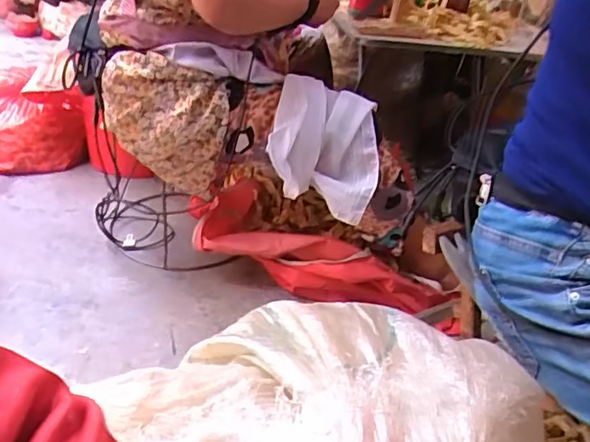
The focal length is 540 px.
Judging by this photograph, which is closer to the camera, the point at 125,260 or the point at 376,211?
the point at 376,211

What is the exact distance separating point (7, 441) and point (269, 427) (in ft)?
0.699

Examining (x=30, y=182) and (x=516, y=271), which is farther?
(x=30, y=182)

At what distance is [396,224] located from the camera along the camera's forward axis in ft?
3.520

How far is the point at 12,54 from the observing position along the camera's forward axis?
2299mm

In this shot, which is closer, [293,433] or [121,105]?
[293,433]

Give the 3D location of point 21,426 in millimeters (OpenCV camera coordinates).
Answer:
(-113, 85, 224)

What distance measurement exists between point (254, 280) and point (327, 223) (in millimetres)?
205

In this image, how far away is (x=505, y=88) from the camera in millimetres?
1535

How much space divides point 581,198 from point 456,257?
0.610ft

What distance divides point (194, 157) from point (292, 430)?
0.644m

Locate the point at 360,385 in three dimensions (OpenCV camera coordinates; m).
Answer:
(0.048, 0.121, 0.399)

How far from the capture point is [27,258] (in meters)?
1.093

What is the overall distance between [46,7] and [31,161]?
116.5cm

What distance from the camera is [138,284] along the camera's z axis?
1.096 metres

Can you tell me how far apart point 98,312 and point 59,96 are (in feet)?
2.326

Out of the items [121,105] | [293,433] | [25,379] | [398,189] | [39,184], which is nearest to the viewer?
[25,379]

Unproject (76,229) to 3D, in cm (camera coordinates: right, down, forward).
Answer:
(-50.2, 2.0, 124.4)

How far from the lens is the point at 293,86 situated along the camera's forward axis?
98.6cm

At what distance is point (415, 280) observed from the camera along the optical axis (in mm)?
1094

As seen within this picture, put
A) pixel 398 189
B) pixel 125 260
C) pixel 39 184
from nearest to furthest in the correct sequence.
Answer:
pixel 398 189
pixel 125 260
pixel 39 184

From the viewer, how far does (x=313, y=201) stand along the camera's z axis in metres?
1.194

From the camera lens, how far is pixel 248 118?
948mm
